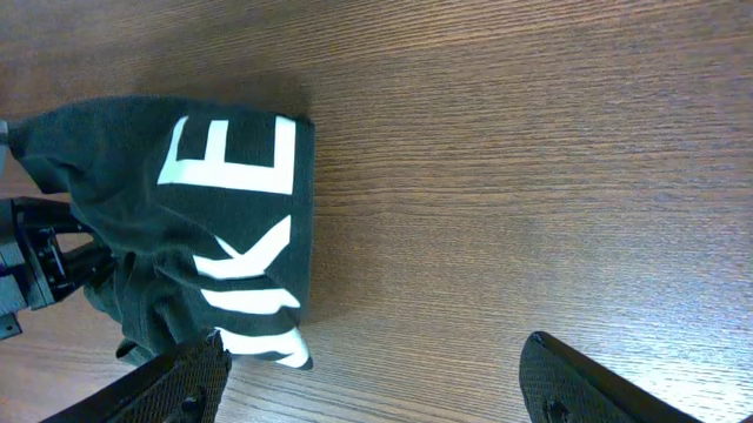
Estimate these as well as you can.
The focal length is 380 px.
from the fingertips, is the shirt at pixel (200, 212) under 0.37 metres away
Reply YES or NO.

YES

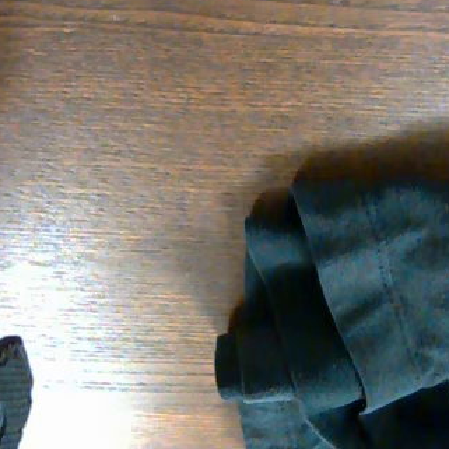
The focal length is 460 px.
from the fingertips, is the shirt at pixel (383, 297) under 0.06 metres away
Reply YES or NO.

NO

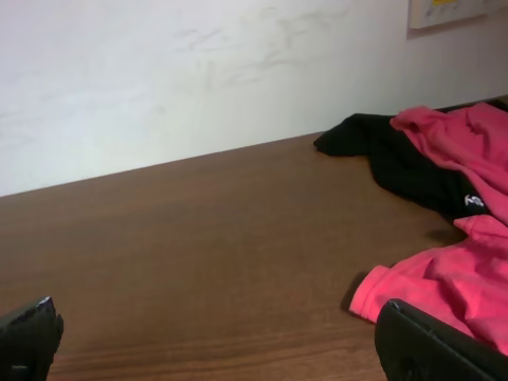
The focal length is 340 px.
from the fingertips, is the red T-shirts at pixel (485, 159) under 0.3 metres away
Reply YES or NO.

NO

